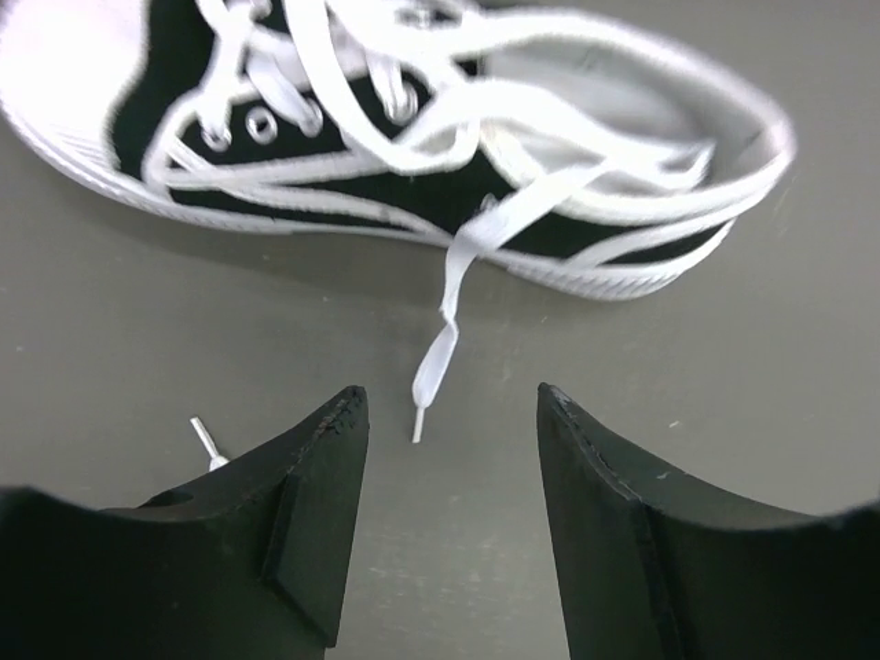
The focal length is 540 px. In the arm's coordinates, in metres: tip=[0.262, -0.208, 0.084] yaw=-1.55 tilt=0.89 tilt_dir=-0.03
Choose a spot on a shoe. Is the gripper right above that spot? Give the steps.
Shoe: at (567, 147)
Where the gripper would land: (442, 381)
Gap right in the image ≈ 0.030 m
Gap up in the image ≈ 0.065 m
Image right, in the arm's axes = (cos(yaw), sin(yaw)) = (cos(-1.55), sin(-1.55)) = (0.021, -1.000)
Image up, in the arm's axes = (-sin(yaw), cos(yaw)) = (1.000, 0.021)
Move = gap right * image right + gap up * image up = 0.030 * (0.021, -1.000) + 0.065 * (1.000, 0.021) = (0.066, -0.029) m
Goal = tip + move = (0.262, -0.208) + (0.066, -0.029) = (0.328, -0.237) m
Distance to move = sqrt(0.066^2 + (-0.029)^2) = 0.072 m
Lined up (within 0.02 m)? 0.072 >= 0.02, so no
